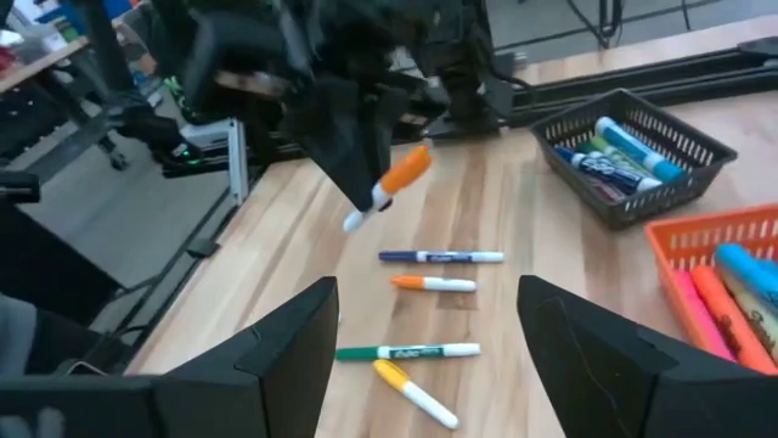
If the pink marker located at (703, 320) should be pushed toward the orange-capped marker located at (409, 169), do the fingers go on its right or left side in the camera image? right
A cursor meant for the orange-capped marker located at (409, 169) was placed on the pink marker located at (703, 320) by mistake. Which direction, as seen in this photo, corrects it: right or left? left
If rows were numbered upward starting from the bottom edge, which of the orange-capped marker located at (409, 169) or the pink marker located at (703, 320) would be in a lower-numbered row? the pink marker
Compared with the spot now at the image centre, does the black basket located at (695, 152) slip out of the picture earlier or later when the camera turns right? later
